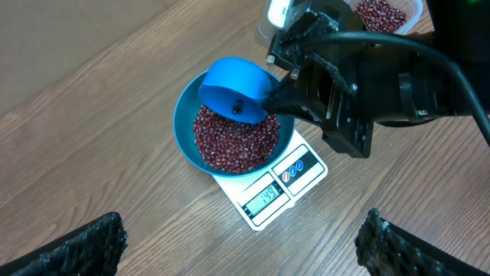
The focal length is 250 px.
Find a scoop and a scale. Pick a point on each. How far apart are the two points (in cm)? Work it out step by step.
Scoop: pixel (233, 88), depth ~ 26.0 cm
Scale: pixel (308, 182), depth ~ 39.1 cm
Difference in the image plane ~ 16.3 cm
Depth difference = 39.1 - 26.0 = 13.1 cm
Total distance = sqrt(difference in the image plane**2 + depth difference**2) = sqrt(16.3**2 + 13.1**2) = 20.9 cm
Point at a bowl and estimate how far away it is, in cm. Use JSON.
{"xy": [182, 126], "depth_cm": 36.1}
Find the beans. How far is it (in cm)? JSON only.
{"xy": [230, 144], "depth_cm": 37.9}
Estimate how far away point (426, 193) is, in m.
0.388
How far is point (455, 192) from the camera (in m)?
0.386
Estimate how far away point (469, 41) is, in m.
0.118
